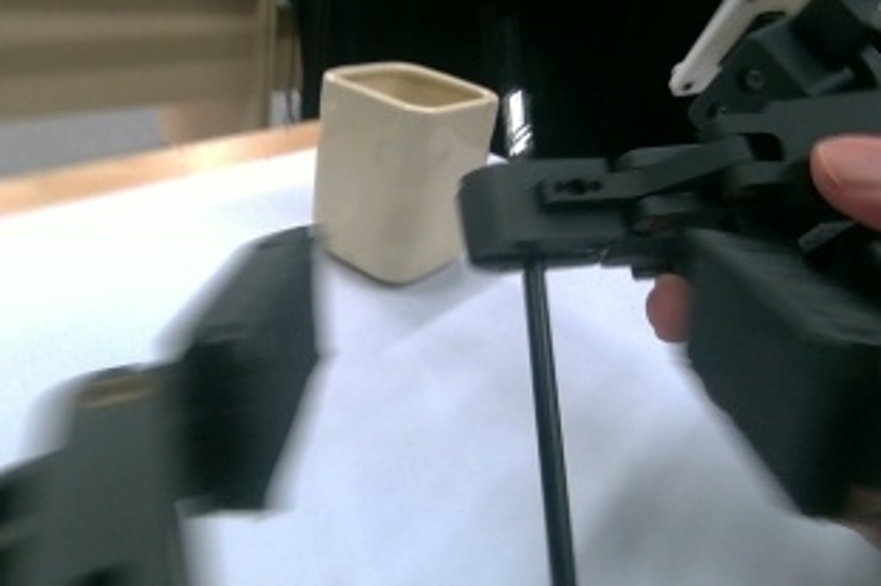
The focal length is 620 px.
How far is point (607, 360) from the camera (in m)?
0.329
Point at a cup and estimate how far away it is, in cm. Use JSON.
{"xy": [406, 114], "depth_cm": 30.5}
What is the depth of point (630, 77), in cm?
95.4
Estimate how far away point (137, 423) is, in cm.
6.7
